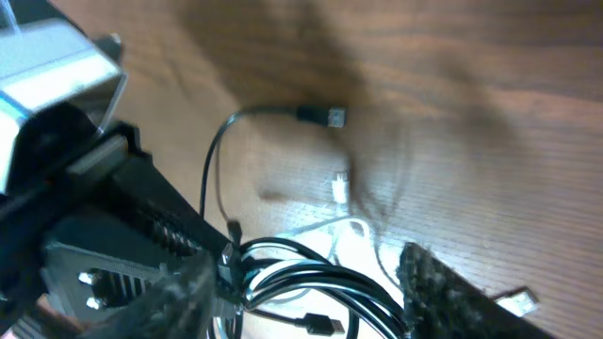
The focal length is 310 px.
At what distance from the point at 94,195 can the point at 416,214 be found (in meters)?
0.194

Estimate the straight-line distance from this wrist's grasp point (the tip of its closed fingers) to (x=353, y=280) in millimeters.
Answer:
52

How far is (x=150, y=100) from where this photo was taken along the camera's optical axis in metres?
0.323

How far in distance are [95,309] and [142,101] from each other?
254mm

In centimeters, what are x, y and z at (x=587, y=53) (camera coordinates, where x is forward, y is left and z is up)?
(16.6, -15.8, 6.3)

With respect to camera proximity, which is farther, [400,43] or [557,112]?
[400,43]

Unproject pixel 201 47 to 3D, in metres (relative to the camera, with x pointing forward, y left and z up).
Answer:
(0.283, 0.091, 0.112)

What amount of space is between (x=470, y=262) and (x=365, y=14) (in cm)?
18.6

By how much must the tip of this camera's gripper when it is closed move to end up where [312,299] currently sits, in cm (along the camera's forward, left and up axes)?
(16.8, -1.2, -7.9)

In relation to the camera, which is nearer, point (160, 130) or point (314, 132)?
point (314, 132)

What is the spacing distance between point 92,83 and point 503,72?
0.210m

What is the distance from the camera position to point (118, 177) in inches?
5.22

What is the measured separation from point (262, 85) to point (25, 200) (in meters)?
0.183

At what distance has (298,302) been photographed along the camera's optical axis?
270 mm

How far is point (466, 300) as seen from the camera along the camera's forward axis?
0.214ft

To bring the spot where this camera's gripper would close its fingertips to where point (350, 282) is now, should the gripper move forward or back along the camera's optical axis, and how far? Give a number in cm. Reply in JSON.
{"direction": "forward", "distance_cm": 4.1}

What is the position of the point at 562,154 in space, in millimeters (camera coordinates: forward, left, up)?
(176, -154, 8)

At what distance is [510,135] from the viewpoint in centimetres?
18.6

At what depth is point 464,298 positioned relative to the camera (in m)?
0.066

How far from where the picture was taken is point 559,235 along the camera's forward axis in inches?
7.18

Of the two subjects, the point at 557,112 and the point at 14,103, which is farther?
the point at 557,112

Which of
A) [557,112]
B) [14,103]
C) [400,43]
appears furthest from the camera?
[400,43]

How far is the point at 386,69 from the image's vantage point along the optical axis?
213 mm

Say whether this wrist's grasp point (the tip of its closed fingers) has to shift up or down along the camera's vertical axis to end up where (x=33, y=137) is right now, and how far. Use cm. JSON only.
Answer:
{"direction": "up", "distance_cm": 4.4}

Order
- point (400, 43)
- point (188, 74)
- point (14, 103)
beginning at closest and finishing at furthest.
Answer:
point (14, 103) → point (400, 43) → point (188, 74)

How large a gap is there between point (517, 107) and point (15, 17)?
0.231m

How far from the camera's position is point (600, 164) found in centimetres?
16.9
